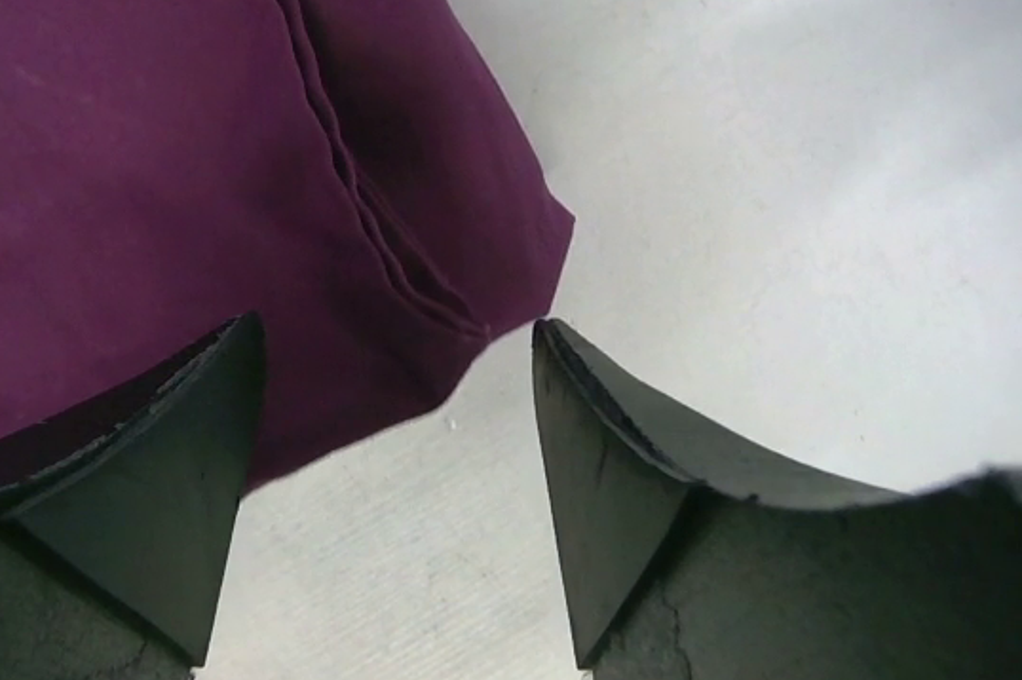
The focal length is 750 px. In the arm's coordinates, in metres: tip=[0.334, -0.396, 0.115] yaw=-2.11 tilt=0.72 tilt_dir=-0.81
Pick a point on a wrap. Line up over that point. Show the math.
Wrap: pixel (50, 124)
Going straight down, the gripper lands at: (383, 305)
Offset right in the picture ≈ -0.074 m
Offset up in the picture ≈ 0.038 m
Picture right, in the arm's axes = (cos(yaw), sin(yaw)) = (cos(-2.11), sin(-2.11)) = (-0.513, -0.858)
Picture up, in the arm's axes = (-sin(yaw), cos(yaw)) = (0.858, -0.513)
Move = offset right × picture right + offset up × picture up = -0.074 × (-0.513, -0.858) + 0.038 × (0.858, -0.513) = (0.071, 0.044) m
Goal = tip + move = (0.334, -0.396) + (0.071, 0.044) = (0.405, -0.352) m
Length of the move = √(0.071² + 0.044²) = 0.084 m
Lined up before the move (within 0.02 m)? 0.084 ≥ 0.02, so no
